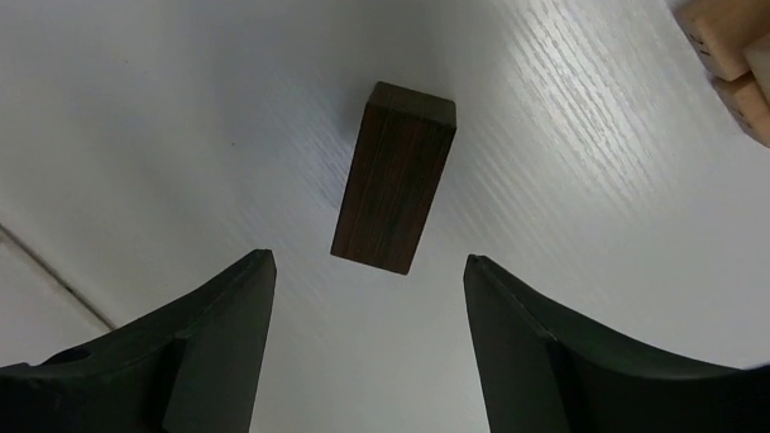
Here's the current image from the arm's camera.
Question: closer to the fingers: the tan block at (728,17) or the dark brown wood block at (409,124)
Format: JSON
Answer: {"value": "dark brown wood block"}

